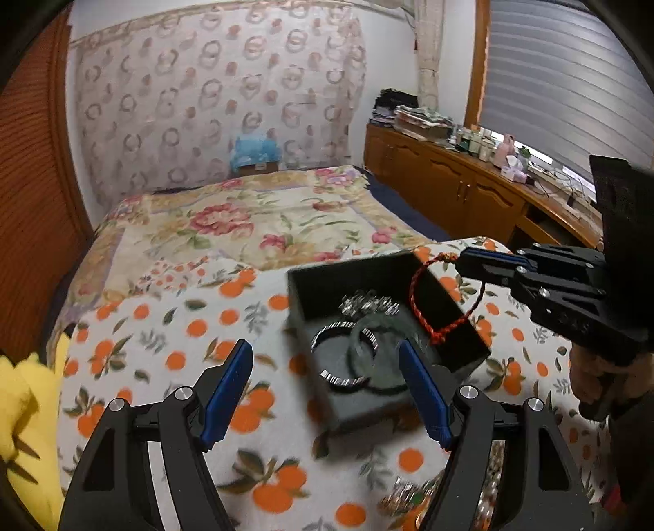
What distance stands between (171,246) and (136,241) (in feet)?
0.585

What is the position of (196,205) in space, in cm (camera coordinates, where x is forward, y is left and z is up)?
(101.5, 59.8, 33.6)

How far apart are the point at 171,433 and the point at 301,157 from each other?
2106 millimetres

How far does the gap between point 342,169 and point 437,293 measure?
1.312 metres

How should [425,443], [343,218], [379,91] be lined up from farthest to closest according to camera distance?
[379,91], [343,218], [425,443]

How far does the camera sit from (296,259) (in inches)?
29.22

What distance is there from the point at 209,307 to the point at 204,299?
1.3cm

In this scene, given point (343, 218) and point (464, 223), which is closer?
point (343, 218)

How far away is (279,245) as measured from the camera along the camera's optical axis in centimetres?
79.7

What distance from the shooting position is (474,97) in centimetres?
125.8

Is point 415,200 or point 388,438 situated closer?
point 388,438

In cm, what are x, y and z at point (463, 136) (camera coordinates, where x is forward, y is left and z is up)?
(141.4, -99.5, 103.1)

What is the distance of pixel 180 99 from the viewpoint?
1.211 m

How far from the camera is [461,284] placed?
296 millimetres

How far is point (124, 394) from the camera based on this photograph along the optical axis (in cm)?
15.3

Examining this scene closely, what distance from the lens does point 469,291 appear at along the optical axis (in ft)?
0.940

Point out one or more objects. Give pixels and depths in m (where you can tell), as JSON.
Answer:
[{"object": "silver bangle", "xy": [328, 373]}, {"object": "floral-quilted bed", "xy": [253, 213], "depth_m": 0.968}, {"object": "wooden cabinet", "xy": [450, 180], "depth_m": 1.327}, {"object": "orange-print cloth", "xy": [184, 327], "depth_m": 0.217}, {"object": "black box", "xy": [347, 264], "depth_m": 0.219}, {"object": "yellow cloth", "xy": [23, 407]}]

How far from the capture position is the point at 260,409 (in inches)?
6.71
